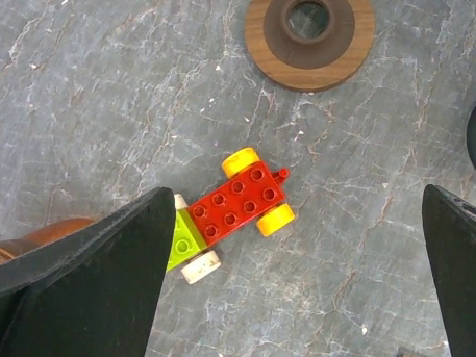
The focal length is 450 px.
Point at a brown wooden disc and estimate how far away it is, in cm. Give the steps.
Pixel: (308, 64)
Opposite edges: (245, 28), (374, 28)
Span in the image = 374 - 245 = 129 px
True span: about 9.8 cm
Depth = focal length * true span / span in the image = 450 * 9.8 / 129 = 34.2 cm
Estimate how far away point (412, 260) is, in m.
0.329
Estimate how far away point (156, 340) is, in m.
0.335
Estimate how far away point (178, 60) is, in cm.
36.1
